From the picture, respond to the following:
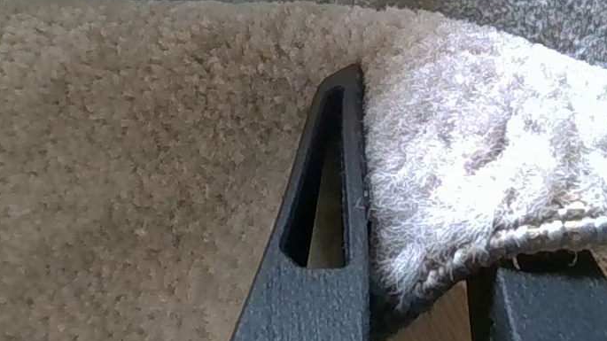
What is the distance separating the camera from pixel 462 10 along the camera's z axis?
0.929 feet

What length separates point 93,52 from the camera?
18.0 centimetres

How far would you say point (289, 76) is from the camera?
0.531ft

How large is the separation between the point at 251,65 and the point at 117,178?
0.184 feet

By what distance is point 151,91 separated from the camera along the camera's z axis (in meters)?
0.18

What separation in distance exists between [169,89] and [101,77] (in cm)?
2.3

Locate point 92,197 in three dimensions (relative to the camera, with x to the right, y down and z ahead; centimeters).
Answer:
(-6.5, 0.8, 18.6)

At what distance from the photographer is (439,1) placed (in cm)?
29.4

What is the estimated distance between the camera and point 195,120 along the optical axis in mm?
176

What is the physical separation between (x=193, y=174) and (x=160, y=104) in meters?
0.02

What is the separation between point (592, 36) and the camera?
230mm

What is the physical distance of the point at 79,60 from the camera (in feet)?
0.59

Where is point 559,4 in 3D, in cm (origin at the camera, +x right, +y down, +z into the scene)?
(11.5, -7.4, 23.9)

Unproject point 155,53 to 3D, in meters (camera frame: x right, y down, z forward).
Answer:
(-0.044, -0.036, 0.175)

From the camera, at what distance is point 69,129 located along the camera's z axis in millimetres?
185
